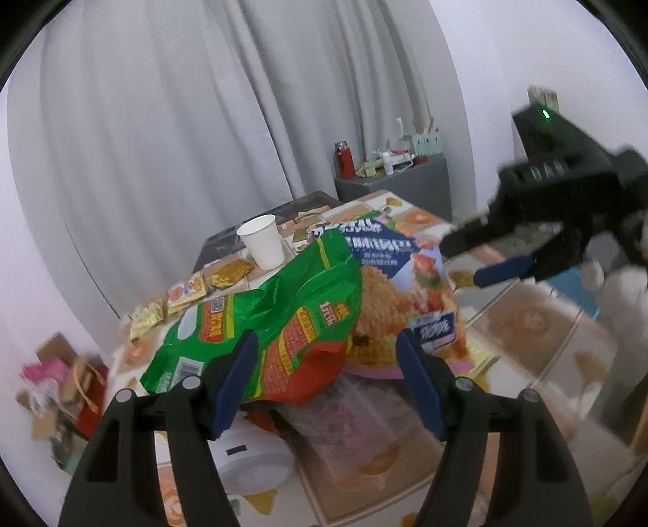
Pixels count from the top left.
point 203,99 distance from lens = 87.7 centimeters
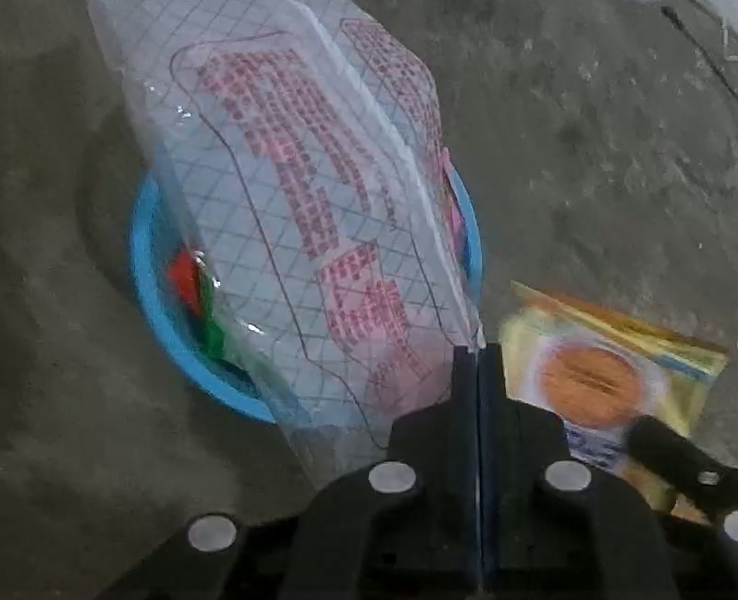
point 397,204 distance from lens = 12.1 centimeters
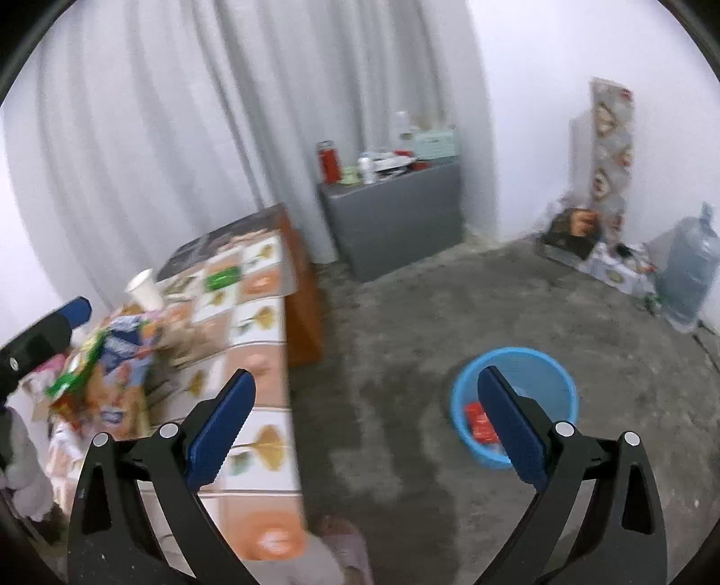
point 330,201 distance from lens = 92.9 centimeters
